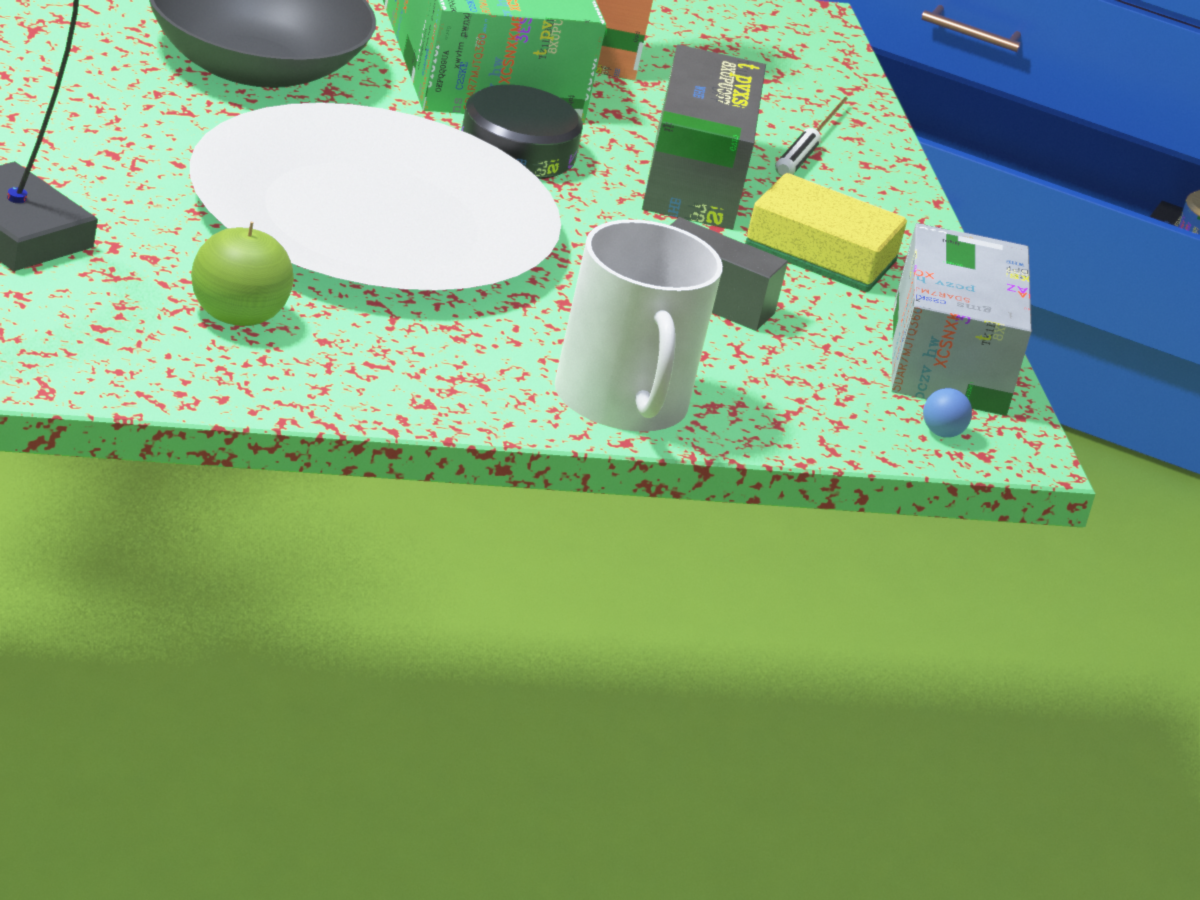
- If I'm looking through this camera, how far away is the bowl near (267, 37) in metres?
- About 3.10 m
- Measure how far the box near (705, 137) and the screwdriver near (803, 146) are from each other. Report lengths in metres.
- About 0.16 m
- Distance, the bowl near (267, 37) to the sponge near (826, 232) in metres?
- About 0.46 m
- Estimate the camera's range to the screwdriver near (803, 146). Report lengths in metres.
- About 3.10 m
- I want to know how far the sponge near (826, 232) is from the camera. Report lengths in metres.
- About 2.95 m
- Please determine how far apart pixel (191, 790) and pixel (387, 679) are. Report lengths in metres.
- About 0.27 m
